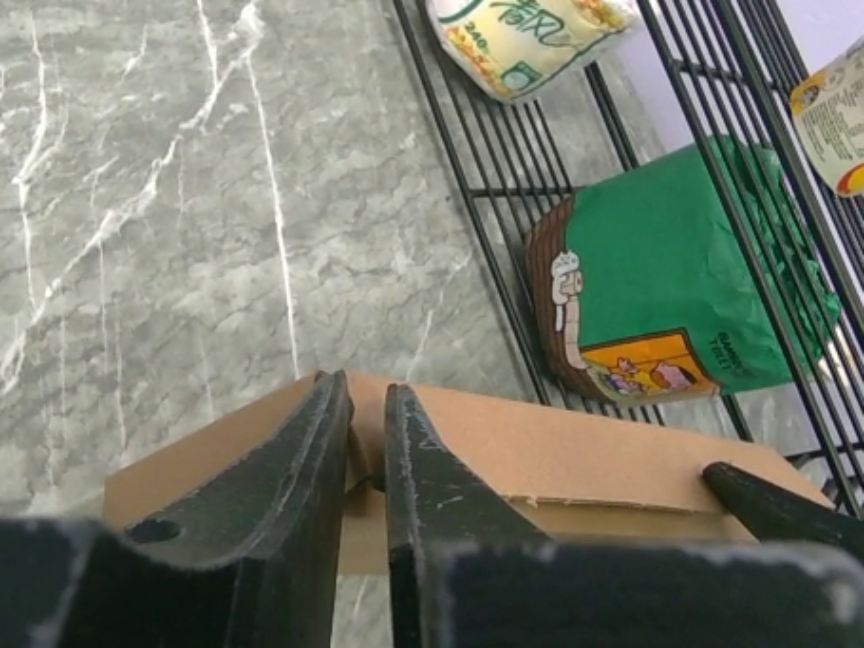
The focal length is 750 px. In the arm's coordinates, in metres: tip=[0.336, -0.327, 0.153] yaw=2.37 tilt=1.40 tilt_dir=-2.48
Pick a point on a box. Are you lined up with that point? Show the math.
Box: pixel (589, 476)
Where the gripper would land if lowered vertically: (349, 405)
Gap right in the image ≈ 0.069 m
Gap up in the image ≈ -0.004 m
Image right, in the arm's axes = (cos(yaw), sin(yaw)) = (cos(2.37), sin(2.37)) = (-0.717, 0.697)
Image up, in the arm's axes = (-sin(yaw), cos(yaw)) = (-0.697, -0.717)
Move = gap right × image right + gap up × image up = 0.069 × (-0.717, 0.697) + (-0.004) × (-0.697, -0.717) = (-0.047, 0.051) m
Target = tip + move = (0.336, -0.327) + (-0.047, 0.051) = (0.289, -0.276) m
Length of the move = √((-0.047)² + 0.051²) = 0.069 m
Lined up (within 0.02 m)? 0.069 ≥ 0.02, so no
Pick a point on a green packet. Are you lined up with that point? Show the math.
Green packet: pixel (652, 314)
Where the gripper would land if lowered vertically: (349, 405)
Gap right in the image ≈ 0.202 m
Gap up in the image ≈ 0.105 m
Image right, in the arm's axes = (cos(yaw), sin(yaw)) = (cos(2.37), sin(2.37)) = (-0.717, 0.697)
Image up, in the arm's axes = (-sin(yaw), cos(yaw)) = (-0.697, -0.717)
Move = gap right × image right + gap up × image up = 0.202 × (-0.717, 0.697) + 0.105 × (-0.697, -0.717) = (-0.218, 0.066) m
Target = tip + move = (0.336, -0.327) + (-0.218, 0.066) = (0.118, -0.261) m
Length of the move = √((-0.218)² + 0.066²) = 0.228 m
Lined up (within 0.02 m)? 0.228 ≥ 0.02, so no
